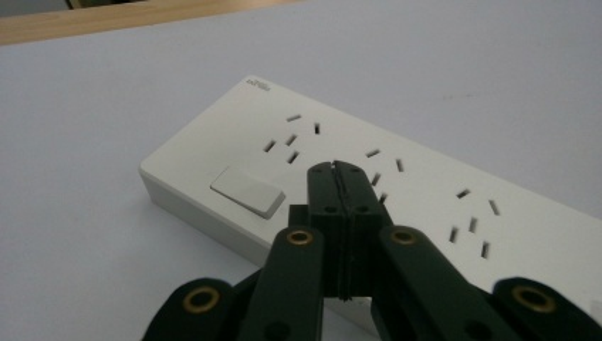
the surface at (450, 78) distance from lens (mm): 240
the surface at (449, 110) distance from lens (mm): 215
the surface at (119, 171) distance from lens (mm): 161
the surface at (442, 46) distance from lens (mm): 272
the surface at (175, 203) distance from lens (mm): 136
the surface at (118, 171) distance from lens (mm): 161
